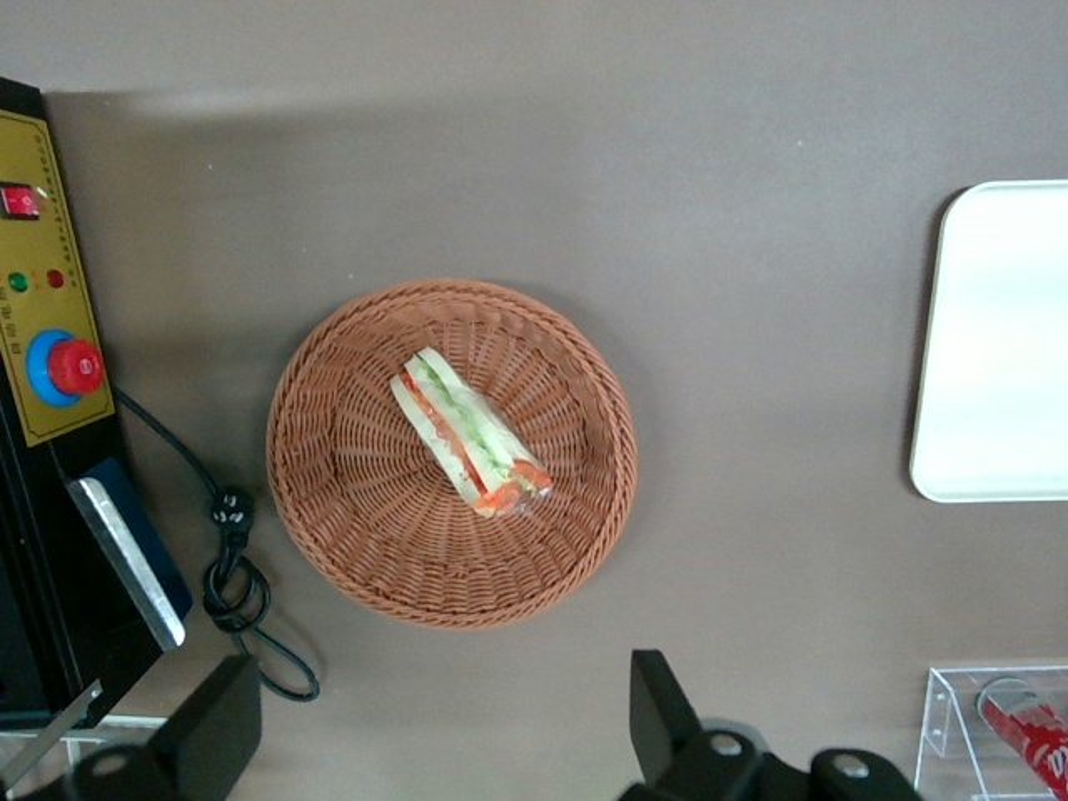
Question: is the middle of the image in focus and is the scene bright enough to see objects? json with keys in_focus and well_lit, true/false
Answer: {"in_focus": true, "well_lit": true}

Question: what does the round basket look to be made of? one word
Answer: wicker

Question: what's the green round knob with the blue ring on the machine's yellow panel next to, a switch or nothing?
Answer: the knob is red, not green; there's a red switch further up the panel

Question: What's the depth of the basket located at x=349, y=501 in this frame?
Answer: around 560 mm

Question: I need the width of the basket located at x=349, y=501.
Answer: around 297 mm

